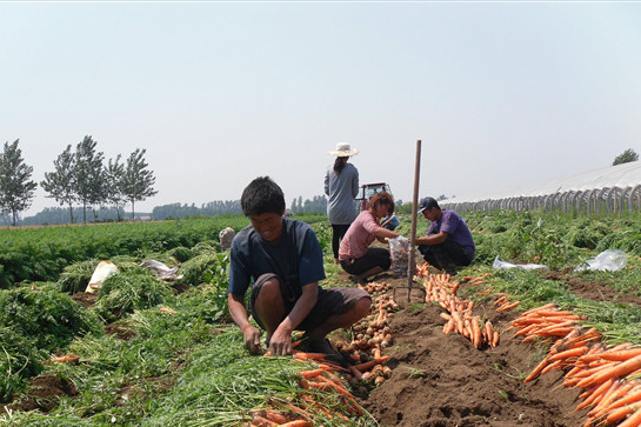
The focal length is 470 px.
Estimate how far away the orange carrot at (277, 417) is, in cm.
247.7
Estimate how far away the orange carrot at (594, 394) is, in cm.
260.9
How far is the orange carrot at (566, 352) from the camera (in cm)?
312.4
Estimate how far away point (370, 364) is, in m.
3.846
